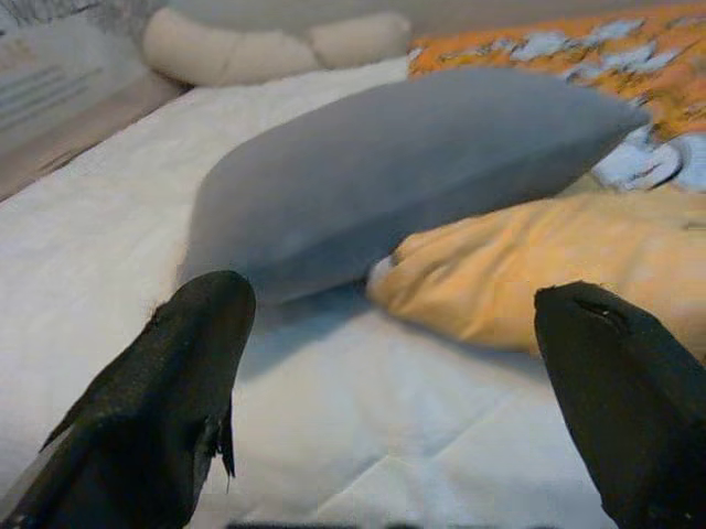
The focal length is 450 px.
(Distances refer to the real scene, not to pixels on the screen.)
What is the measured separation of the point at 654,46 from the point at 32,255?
1.12 metres

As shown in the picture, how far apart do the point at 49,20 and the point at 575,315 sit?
1275 mm

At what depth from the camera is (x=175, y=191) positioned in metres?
0.73

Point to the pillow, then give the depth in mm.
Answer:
[419, 165], 371 mm

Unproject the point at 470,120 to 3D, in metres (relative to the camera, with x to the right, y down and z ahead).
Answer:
(0.097, -0.126, 0.383)

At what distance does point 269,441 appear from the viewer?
1.145 ft

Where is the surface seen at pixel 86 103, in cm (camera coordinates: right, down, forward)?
(-62.3, -38.5, 103.9)

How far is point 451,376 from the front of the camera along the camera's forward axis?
34.9 centimetres

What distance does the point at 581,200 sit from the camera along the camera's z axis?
377mm

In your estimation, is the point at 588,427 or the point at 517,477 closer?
the point at 588,427

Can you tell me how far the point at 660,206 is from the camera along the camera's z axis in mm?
371

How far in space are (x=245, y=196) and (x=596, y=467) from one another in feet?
1.08

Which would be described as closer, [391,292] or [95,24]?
[391,292]

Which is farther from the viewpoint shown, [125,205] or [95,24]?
[95,24]

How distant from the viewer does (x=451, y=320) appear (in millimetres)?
349

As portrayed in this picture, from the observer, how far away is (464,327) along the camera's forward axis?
343 mm

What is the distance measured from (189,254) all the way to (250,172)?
89mm

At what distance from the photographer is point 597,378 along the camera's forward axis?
0.08 meters
